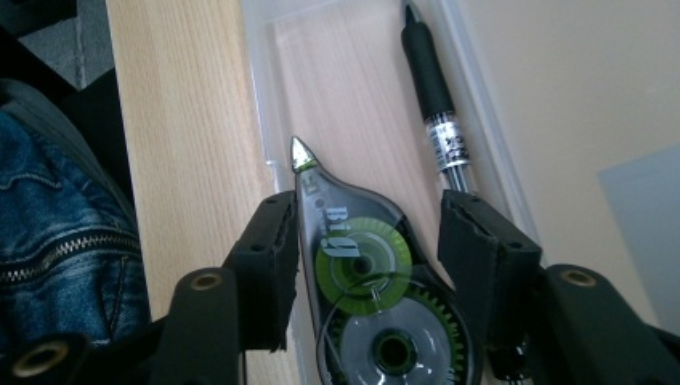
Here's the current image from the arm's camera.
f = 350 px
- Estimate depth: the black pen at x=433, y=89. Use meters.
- 0.126 meters
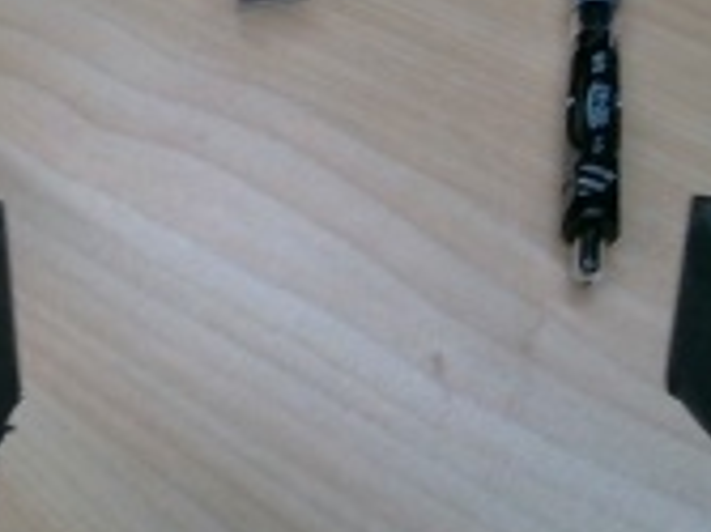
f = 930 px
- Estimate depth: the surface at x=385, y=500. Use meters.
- 0.165 meters
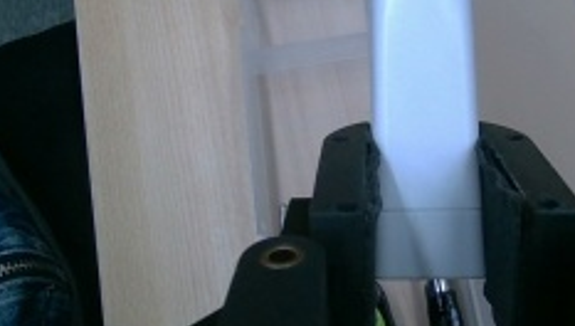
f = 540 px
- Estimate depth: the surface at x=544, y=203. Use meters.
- 0.072 meters
